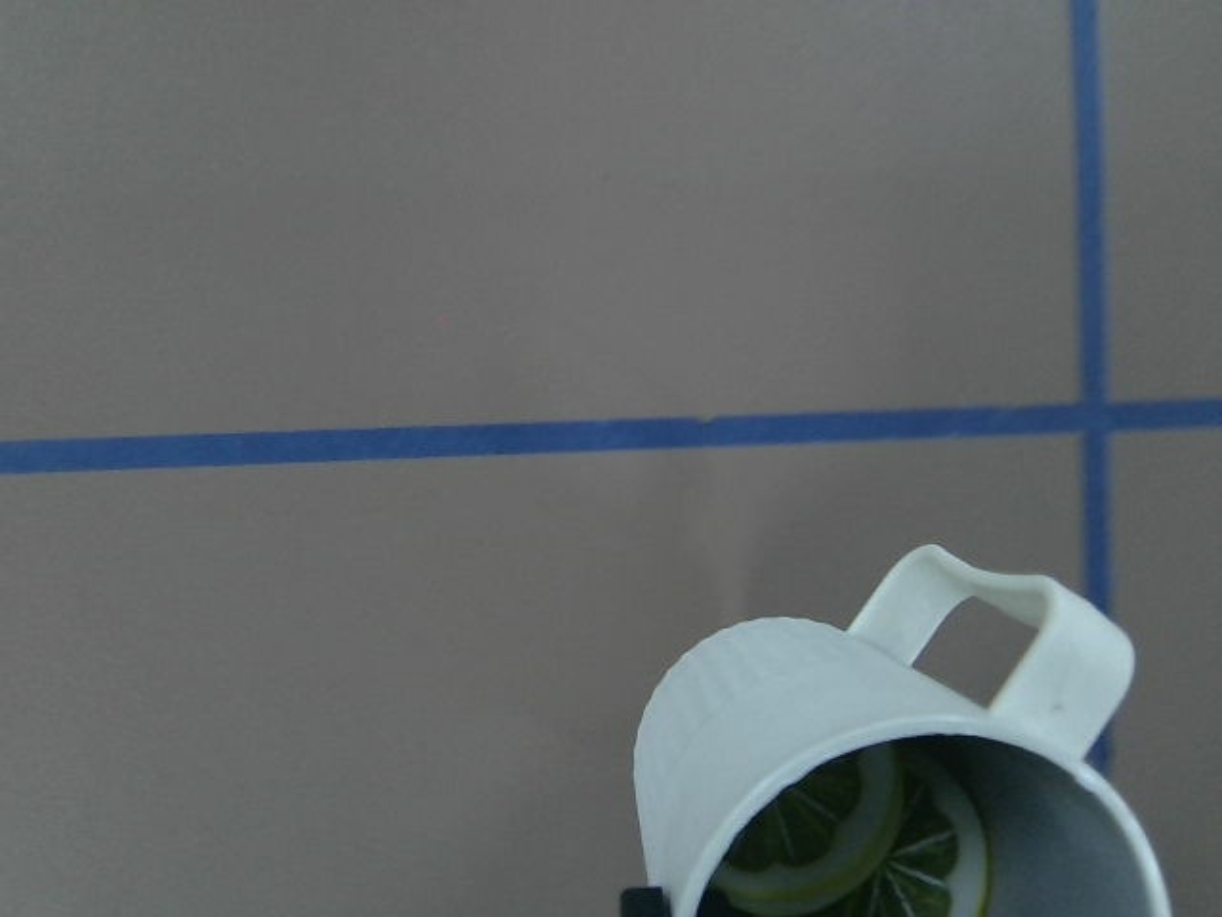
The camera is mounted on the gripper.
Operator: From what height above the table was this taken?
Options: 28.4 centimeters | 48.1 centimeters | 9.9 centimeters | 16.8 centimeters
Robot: 28.4 centimeters
